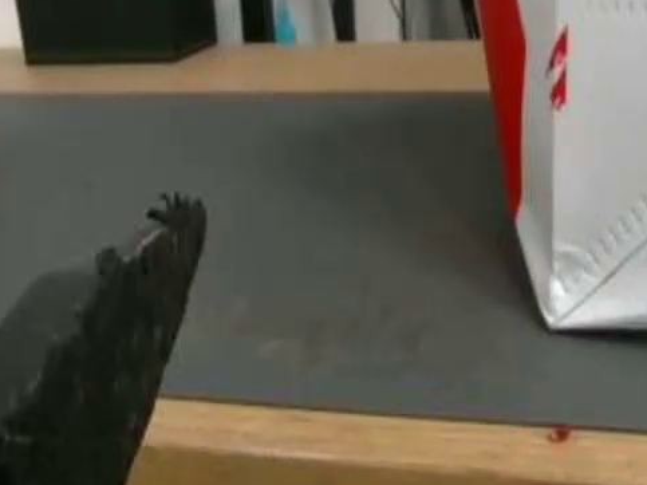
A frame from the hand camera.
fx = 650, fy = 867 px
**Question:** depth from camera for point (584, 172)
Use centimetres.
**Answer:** 24.3 cm, roughly.

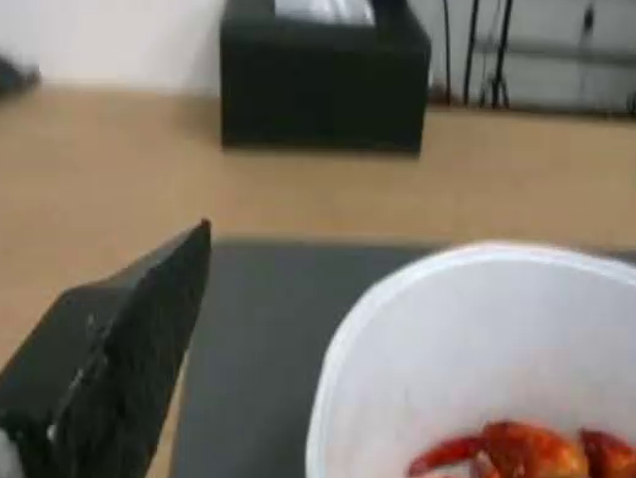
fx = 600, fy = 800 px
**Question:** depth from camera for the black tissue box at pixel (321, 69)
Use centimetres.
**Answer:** 57.4 cm, roughly.

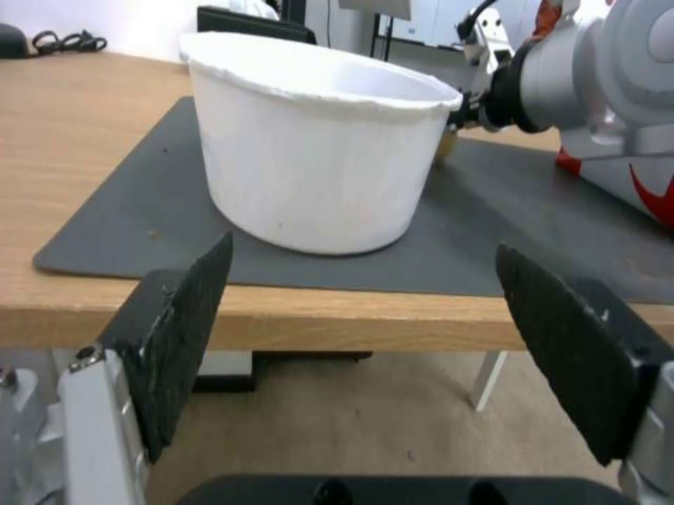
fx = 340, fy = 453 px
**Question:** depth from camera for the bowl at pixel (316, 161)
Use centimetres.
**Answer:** 22.6 cm, roughly.

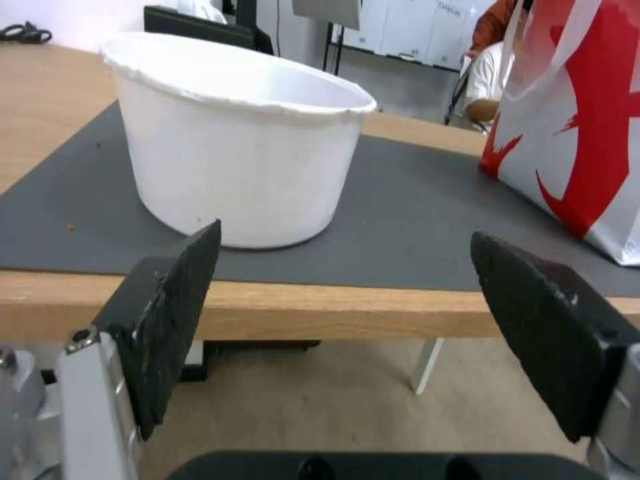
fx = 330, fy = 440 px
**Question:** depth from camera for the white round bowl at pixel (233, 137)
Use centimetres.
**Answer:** 21.8 cm, roughly.

